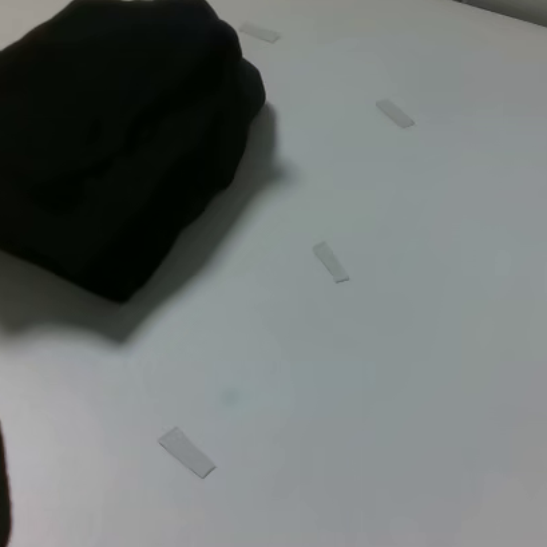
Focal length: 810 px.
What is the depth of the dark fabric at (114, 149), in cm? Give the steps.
Actual size ≈ 13.2 cm
Edges: (1, 53), (194, 218)
Size in the image = √((194 - 1)² + (218 - 53)²) = 254 px
Depth = focal length · actual size / size in the image = 810 · 13.2 / 254 = 42.1 cm
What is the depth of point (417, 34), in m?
0.63
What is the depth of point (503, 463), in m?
0.40
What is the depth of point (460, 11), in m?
0.65
